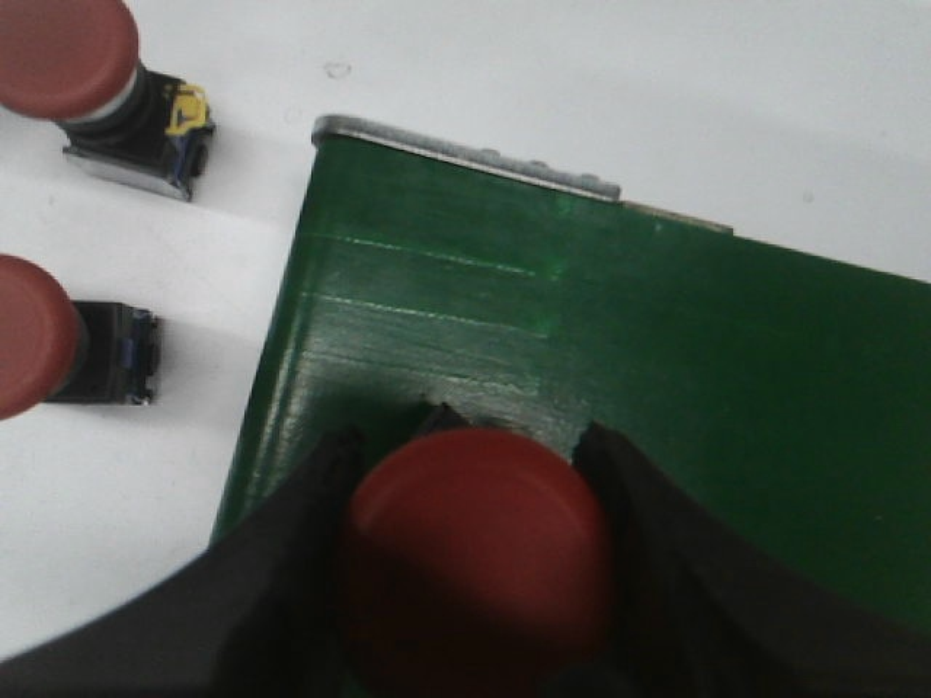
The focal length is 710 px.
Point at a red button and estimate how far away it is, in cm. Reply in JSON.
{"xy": [40, 333], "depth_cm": 15.9}
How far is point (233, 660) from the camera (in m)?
0.065
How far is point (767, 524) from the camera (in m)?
0.180
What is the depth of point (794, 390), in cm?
18.6
